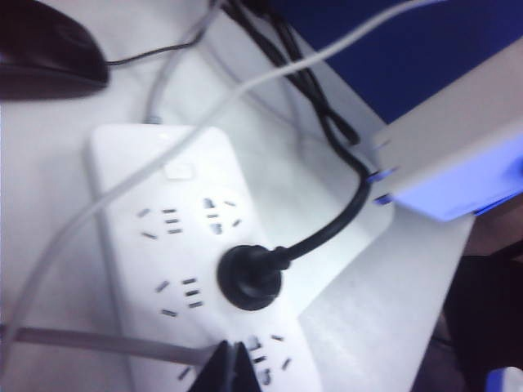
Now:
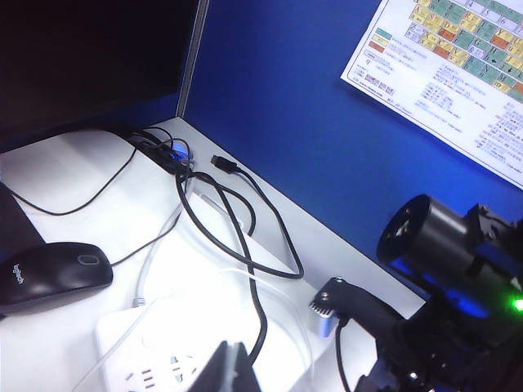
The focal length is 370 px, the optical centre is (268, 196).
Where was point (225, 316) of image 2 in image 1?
[269, 169]
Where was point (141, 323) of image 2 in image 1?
[161, 145]
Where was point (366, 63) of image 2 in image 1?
out of view
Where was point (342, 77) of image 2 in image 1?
out of view
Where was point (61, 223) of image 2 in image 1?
out of view
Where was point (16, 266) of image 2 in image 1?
out of view
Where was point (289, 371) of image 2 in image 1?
[346, 250]
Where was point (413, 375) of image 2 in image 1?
out of view
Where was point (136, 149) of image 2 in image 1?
out of view
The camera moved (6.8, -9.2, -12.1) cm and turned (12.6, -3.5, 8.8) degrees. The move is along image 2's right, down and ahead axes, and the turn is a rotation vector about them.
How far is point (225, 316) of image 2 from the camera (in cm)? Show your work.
Match in image 1: (269, 169)
Lens distortion: small
Without the rotation = (269, 169) rotated by (-12.6, 3.5, -8.8) degrees = (294, 249)
Disparity in x = 294 - 225 = 69 px
Pixels from centre = 294 - 268 = 26 px
Depth = (focal length × move right - pixels from centre × move ahead) / disparity = (370 × 6.8 - 26 × (-12.1)) / 69 = (2516 - (-314.6)) / 69 = 2830.6 / 69 = 41.0 cm
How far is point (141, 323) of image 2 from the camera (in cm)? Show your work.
Match in image 1: (161, 145)
Lens distortion: small
Without the rotation = (161, 145) rotated by (-12.6, 3.5, -8.8) degrees = (185, 242)
Disparity in y = 242 - 323 = -81 px
Pixels from centre = 242 - 196 = 46 px
Depth = (focal length × move down - pixels from centre × move ahead) / disparity = (370 × (-9.2) - 46 × (-12.1)) / (-81) = (-3404 - (-556.6)) / (-81) = -2847.4 / (-81) = 35.2 cm
